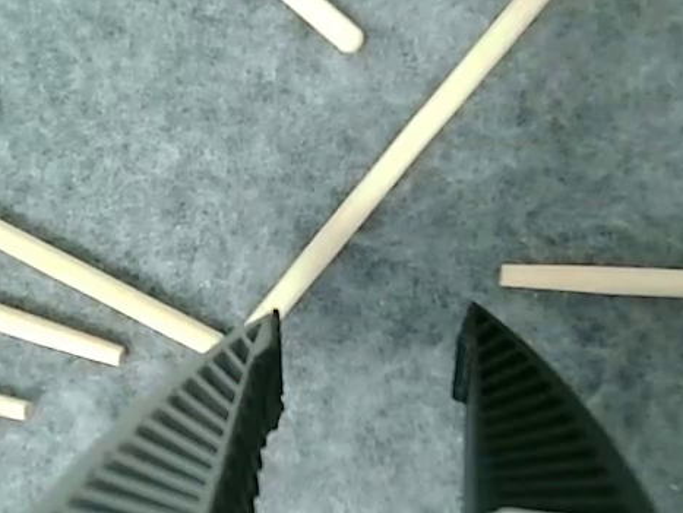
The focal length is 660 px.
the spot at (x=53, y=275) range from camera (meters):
0.145
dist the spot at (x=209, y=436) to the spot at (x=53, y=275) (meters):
0.070
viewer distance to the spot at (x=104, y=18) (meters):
0.140
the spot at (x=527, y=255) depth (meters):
0.135
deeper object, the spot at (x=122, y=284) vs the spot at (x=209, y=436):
spot at (x=122, y=284)
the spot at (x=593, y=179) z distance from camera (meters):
0.132
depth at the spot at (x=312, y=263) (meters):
0.138
